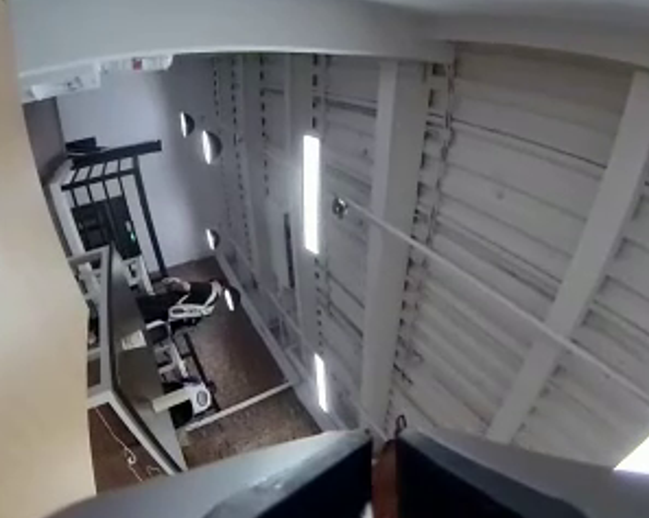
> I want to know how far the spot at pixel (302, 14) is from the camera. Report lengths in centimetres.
134
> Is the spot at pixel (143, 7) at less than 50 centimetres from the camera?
No
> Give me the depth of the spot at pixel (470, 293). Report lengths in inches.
95
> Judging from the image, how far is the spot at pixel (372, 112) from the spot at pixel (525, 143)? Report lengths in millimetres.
1515
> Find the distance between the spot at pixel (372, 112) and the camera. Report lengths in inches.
111
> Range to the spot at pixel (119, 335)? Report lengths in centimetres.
131
